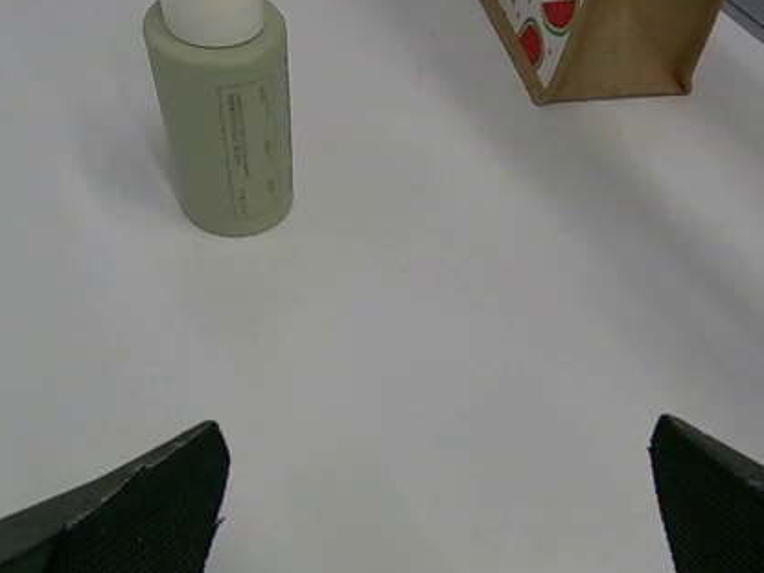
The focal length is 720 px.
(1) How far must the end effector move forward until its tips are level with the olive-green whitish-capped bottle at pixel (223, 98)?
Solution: I'd say 227 millimeters.
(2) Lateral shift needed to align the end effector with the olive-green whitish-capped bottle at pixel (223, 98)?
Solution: Close to 103 millimeters left.
